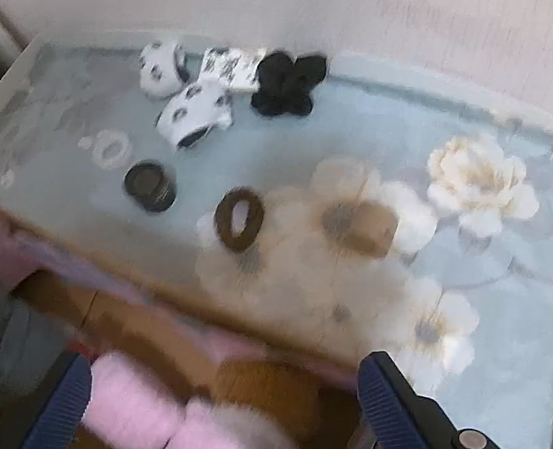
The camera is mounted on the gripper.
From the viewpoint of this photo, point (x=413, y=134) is 32.5 centimetres away.
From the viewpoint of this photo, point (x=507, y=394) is 23.4 centimetres away.
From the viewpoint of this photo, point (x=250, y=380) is 18.8 centimetres away.
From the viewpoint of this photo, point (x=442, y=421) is 7.9 centimetres away.
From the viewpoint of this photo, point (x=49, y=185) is 34.5 centimetres away.
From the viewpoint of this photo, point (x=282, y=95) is 32.8 centimetres away.
